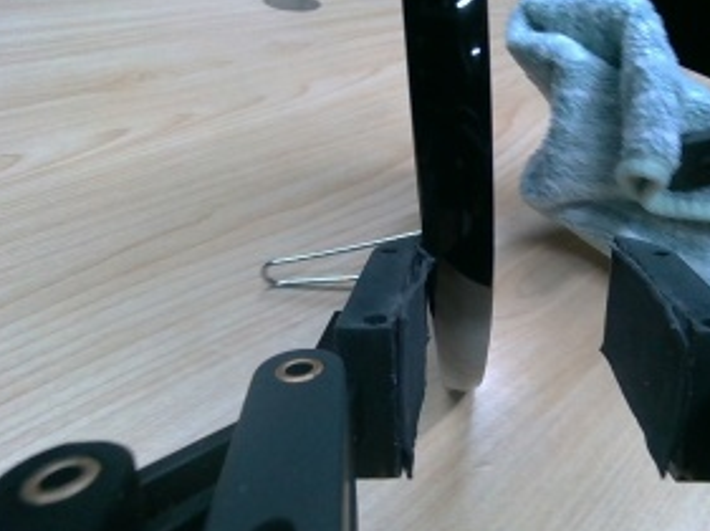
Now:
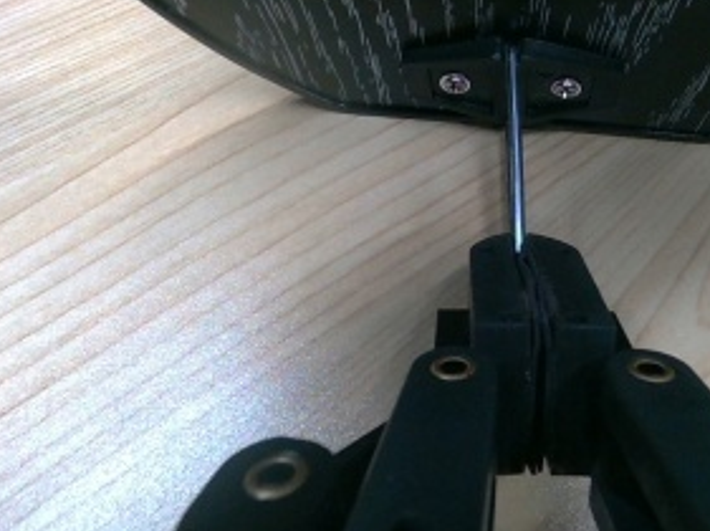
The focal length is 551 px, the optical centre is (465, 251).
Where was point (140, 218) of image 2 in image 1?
[86, 310]
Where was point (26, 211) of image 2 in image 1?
[11, 303]
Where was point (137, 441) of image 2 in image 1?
[70, 425]
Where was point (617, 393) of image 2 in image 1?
on the gripper
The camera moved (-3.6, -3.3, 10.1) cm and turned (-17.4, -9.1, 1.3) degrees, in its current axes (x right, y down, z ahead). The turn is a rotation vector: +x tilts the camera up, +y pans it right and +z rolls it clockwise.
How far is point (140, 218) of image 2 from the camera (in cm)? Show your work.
In image 1: (86, 310)
Lens distortion: small
With the camera's turn undone = (86, 310) rotated by (17.4, 9.1, -1.3) degrees = (200, 150)
Disparity in y = 150 - 218 = -68 px
Pixels from centre = 150 - 251 = -101 px
Depth = (focal length * move down - pixels from centre * move ahead) / disparity = (551 * (-3.3) - (-101) * 10.1) / (-68) = (-1818.3 - (-1020.1)) / (-68) = -798.2 / (-68) = 11.7 cm
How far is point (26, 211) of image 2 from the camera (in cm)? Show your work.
In image 1: (11, 303)
Lens distortion: small
With the camera's turn undone = (11, 303) rotated by (17.4, 9.1, -1.3) degrees = (136, 145)
Disparity in x = 136 - 26 = 110 px
Pixels from centre = 136 - 465 = -329 px
Depth = (focal length * move right - pixels from centre * move ahead) / disparity = (551 * (-3.6) - (-329) * 10.1) / 110 = (-1983.6 - (-3322.9)) / 110 = 1339.3 / 110 = 12.2 cm
